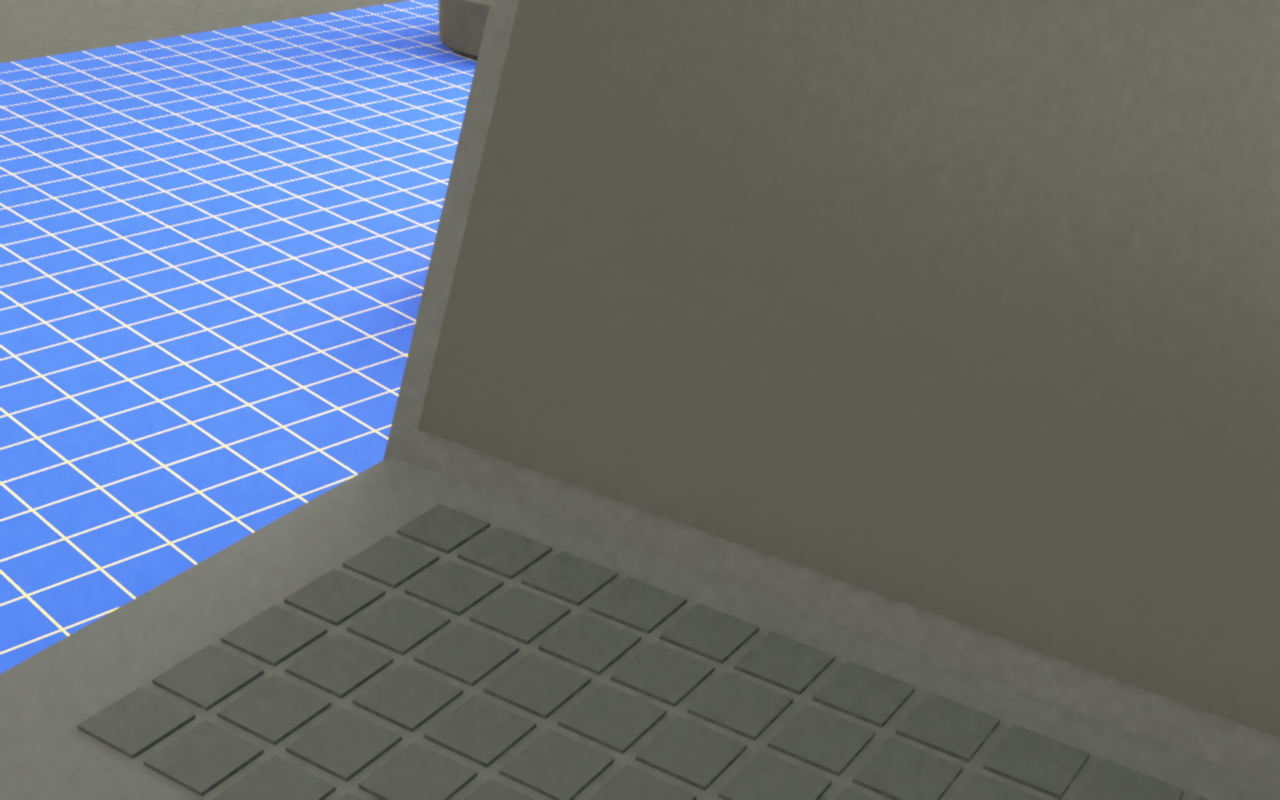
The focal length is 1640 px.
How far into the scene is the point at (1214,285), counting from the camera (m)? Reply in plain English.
Maybe 0.330 meters.
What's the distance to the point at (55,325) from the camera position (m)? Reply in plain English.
Depth: 0.533 meters.
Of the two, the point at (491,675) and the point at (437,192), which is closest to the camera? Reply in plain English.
The point at (491,675) is nearer.
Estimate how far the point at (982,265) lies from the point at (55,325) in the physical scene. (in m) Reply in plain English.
About 0.318 meters, straight-line.
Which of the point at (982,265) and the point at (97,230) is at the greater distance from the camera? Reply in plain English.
Farther: the point at (97,230)
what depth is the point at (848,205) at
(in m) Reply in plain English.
It's 0.370 meters away.
